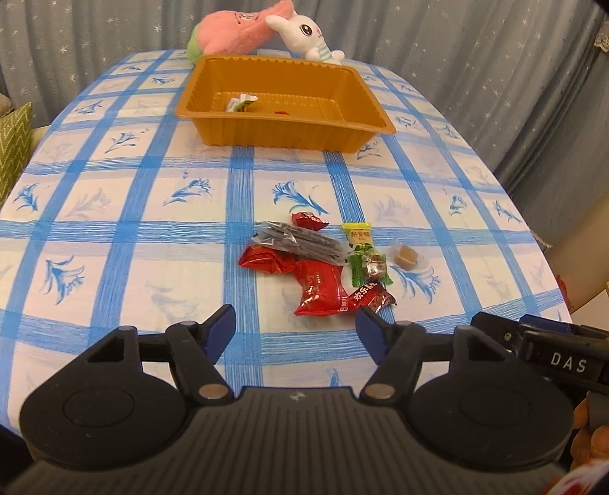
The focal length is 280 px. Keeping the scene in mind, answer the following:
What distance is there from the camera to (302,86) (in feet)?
1.452

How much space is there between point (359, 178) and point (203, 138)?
0.204m

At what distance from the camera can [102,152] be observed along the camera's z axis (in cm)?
30.5

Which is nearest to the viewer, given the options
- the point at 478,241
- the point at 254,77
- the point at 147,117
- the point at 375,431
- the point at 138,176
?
the point at 375,431

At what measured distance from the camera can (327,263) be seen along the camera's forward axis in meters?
0.229

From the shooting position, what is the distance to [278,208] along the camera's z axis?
0.966 feet

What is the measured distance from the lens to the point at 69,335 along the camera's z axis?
0.170 meters

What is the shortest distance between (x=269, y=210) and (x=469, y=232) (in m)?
0.259

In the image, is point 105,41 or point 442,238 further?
point 105,41

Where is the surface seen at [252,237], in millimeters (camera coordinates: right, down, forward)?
(-42, -4, 266)

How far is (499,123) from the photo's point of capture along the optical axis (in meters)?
0.901

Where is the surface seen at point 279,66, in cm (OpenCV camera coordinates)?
(-3.0, -29.2, 41.2)

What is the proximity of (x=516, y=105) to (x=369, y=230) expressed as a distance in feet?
3.712

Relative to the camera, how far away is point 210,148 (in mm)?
338

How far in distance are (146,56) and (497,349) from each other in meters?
0.843

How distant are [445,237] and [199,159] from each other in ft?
1.032

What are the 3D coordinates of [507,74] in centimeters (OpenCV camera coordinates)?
(83.4, -66.2, 74.3)

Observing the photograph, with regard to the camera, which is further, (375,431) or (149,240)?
(149,240)

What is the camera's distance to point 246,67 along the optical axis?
406mm

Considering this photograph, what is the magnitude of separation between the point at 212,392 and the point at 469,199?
43.3 centimetres

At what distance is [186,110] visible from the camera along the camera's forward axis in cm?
28.0

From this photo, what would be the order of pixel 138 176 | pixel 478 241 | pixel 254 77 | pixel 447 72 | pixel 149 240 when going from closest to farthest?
1. pixel 149 240
2. pixel 138 176
3. pixel 478 241
4. pixel 254 77
5. pixel 447 72

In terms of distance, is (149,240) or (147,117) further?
(147,117)
